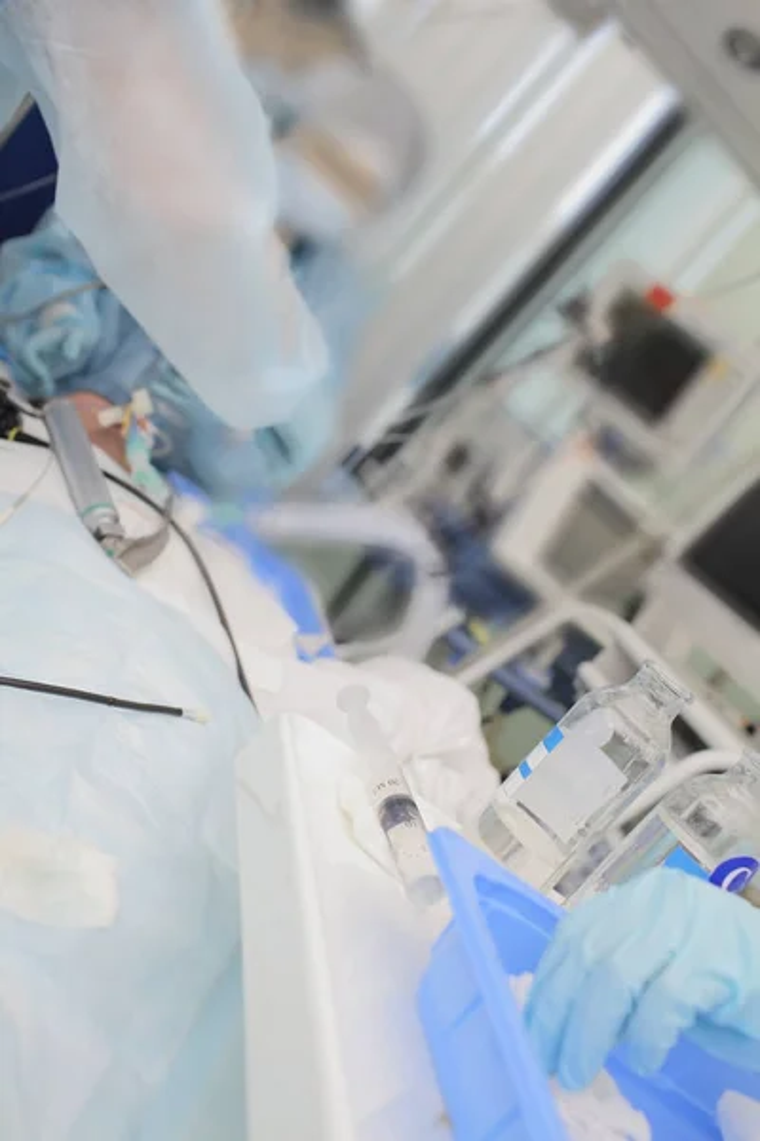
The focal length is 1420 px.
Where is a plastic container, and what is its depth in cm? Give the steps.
Pixel: (582, 776)
Endpoints: (504, 864), (671, 679)
Apparent size = √((671 - 504)² + (864 - 679)²) = 249 px
Actual size ≈ 18.6 cm
Depth = focal length × actual size / apparent size = 1420 × 18.6 / 249 = 106.1 cm
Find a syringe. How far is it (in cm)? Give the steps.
Pixel: (392, 801)
Endpoints: (348, 687), (432, 904)
Apparent size = √((432 - 348)² + (904 - 687)²) = 233 px
Actual size ≈ 16.1 cm
Depth = focal length × actual size / apparent size = 1420 × 16.1 / 233 = 98.1 cm
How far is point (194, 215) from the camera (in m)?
1.162
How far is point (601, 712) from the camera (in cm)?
106.6
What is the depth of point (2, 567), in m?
1.105
